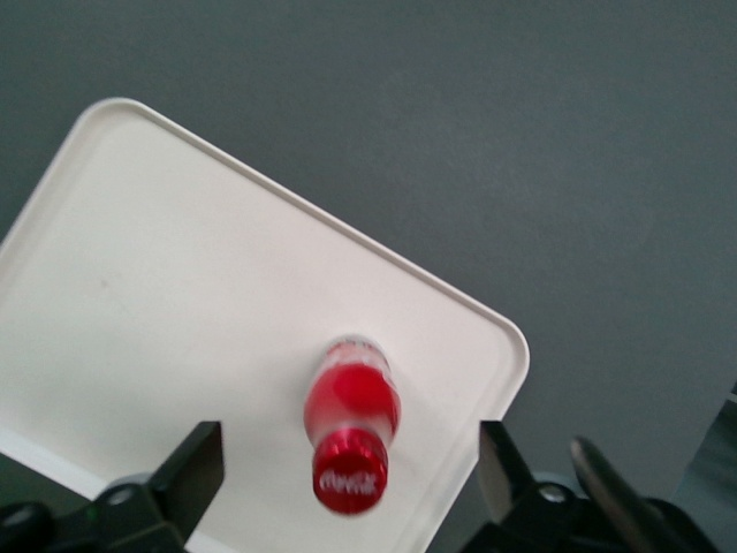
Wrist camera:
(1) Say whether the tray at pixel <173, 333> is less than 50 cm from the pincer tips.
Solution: yes
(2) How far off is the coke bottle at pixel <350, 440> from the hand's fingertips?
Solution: 4.6 cm, roughly.
